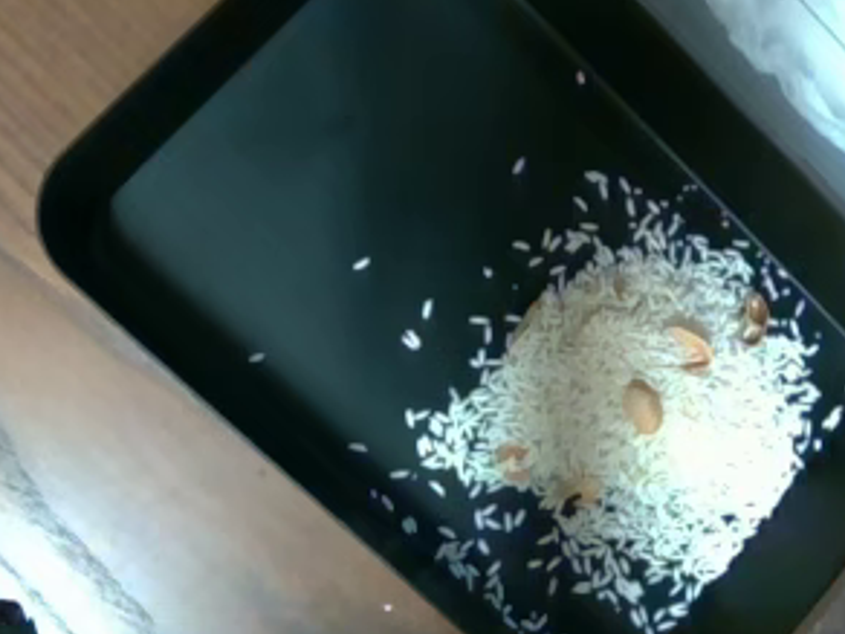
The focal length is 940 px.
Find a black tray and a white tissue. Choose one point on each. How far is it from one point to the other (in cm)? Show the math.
Black tray: at (426, 50), depth ≈ 33.1 cm
White tissue: at (805, 24), depth ≈ 31.1 cm
Offset in the image plane ≈ 12.6 cm
Depth offset = 33.1 - 31.1 = 2.0 cm
Straight-line distance = √(offset in the image plane² + depth offset²) = √(12.6² + 2.0²) = 12.8 cm
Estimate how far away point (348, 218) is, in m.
0.324
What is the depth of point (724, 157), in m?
0.337
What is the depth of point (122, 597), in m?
0.306
